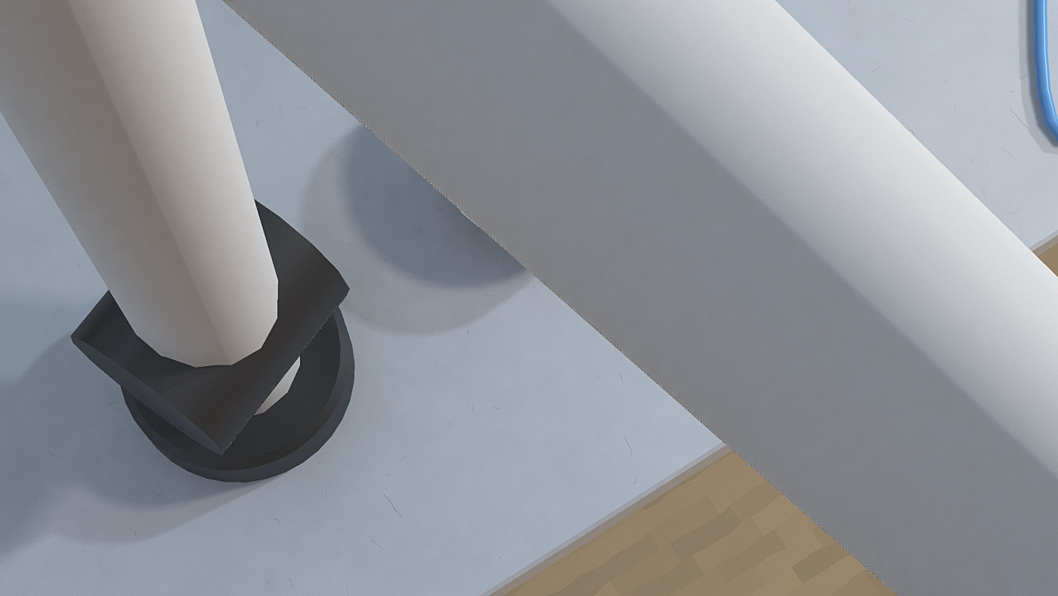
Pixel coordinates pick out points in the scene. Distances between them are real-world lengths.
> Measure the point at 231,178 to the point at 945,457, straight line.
35.9 centimetres
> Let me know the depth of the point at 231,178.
63.3 centimetres
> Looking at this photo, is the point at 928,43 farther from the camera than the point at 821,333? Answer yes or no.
yes
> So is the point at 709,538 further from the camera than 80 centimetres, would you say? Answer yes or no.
yes
